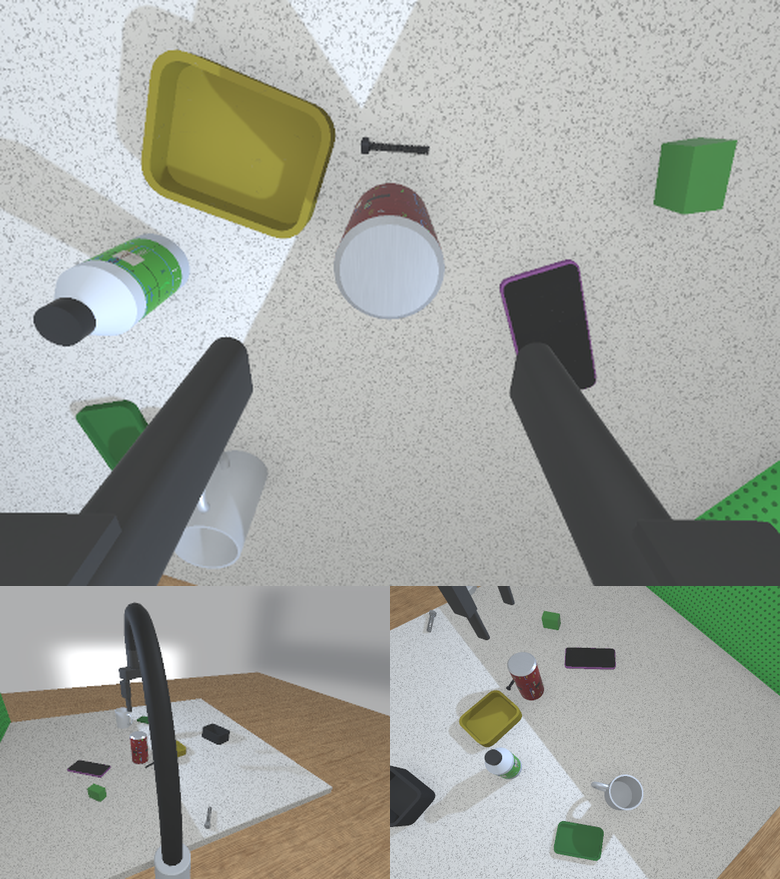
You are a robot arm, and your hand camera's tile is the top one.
Q1. Looking at this photo, what's the depth of the block seen at (694, 174)? A rough figure will do.
A1. Around 0.28 m.

Q2. Which of the two, the surface at (615, 175) or the mug seen at (224, 511), is further from the camera?
A2. The mug seen at (224, 511).

Q3. How much further away from here is the phone seen at (552, 316) than the bolt seen at (392, 147)? A rough figure will do.
A3. Around 0.06 m.

